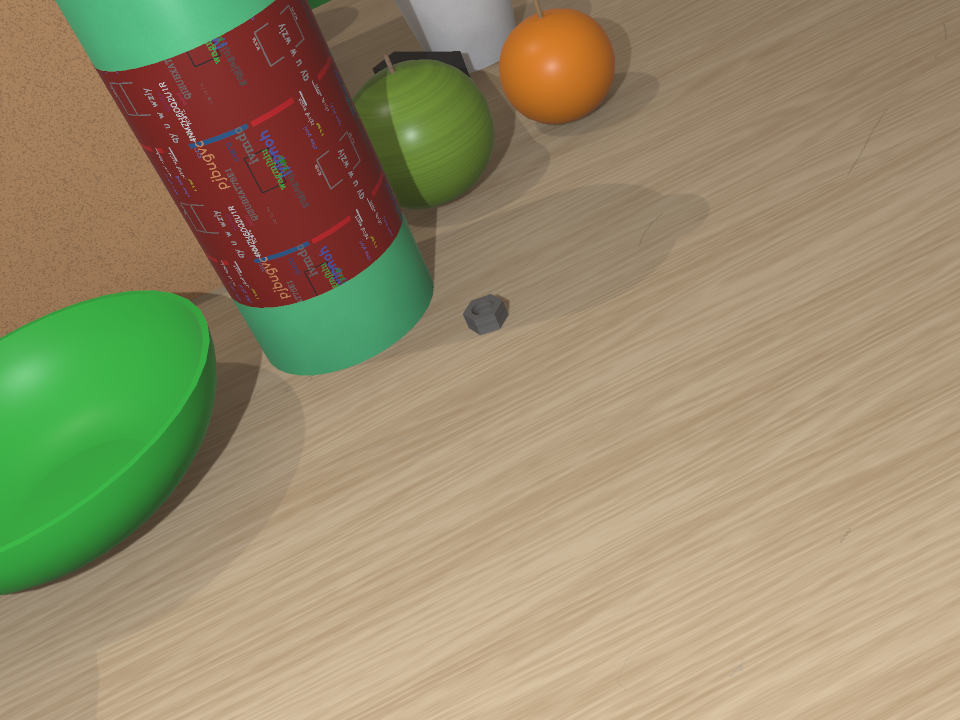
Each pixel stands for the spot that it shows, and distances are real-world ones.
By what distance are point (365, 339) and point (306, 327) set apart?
27 mm

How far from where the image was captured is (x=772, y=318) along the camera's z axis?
41.7 centimetres

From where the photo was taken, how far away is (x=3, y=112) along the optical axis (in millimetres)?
518

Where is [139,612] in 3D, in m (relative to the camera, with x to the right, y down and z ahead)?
(-0.128, 0.095, 0.411)

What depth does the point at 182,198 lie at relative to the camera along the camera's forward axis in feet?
1.473

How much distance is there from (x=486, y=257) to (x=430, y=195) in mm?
52

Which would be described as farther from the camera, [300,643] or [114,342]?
[114,342]

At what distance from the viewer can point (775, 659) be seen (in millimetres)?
305

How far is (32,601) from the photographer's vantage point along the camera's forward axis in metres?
0.438

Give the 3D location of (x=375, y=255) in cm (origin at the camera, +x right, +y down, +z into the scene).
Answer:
(-4.5, -4.5, 47.2)

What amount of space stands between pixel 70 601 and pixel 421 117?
26.9 cm

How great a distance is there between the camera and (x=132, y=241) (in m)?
0.567

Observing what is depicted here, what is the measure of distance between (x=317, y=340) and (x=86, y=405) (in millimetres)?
125

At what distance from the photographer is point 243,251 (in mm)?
454

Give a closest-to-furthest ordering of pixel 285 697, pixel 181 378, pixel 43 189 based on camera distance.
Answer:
pixel 285 697 < pixel 181 378 < pixel 43 189

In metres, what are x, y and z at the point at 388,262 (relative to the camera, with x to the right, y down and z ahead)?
(-0.040, -0.043, 0.479)

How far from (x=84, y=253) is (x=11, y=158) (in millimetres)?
60

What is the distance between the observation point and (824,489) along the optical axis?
1.134 feet

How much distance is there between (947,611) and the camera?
11.76 inches

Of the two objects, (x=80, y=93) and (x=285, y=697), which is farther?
(x=80, y=93)

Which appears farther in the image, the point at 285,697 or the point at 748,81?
the point at 748,81

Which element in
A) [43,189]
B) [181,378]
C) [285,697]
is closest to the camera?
[285,697]

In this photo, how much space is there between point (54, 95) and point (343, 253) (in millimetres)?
175
